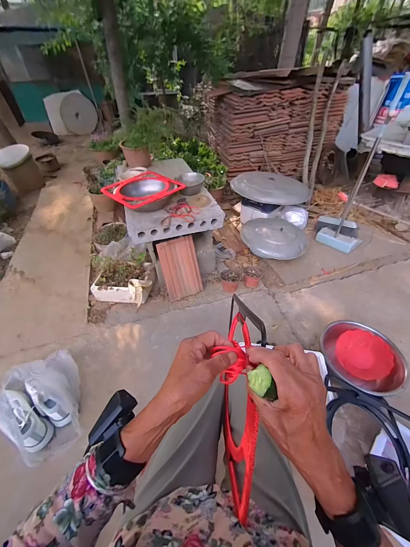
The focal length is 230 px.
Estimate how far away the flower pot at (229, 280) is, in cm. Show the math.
Edge pixels: (230, 269), (230, 293)
Real span ~ 13.8 cm
Apparent span = 293 - 269 = 24 px
Distance = focal length * real span / apparent span = 230 * 13.8 / 24 = 132.2 cm
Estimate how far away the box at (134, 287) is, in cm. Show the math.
Edge pixels: (90, 290), (155, 277)
Real span ~ 39.2 cm
Apparent span = sqrt((155 - 90)**2 + (290 - 277)**2) = 66 px
Distance = focal length * real span / apparent span = 230 * 39.2 / 66 = 136.6 cm
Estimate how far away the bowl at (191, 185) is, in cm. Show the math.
Edge pixels: (176, 180), (204, 180)
Real span ~ 16.4 cm
Apparent span = 204 - 176 = 28 px
Distance = focal length * real span / apparent span = 230 * 16.4 / 28 = 134.7 cm
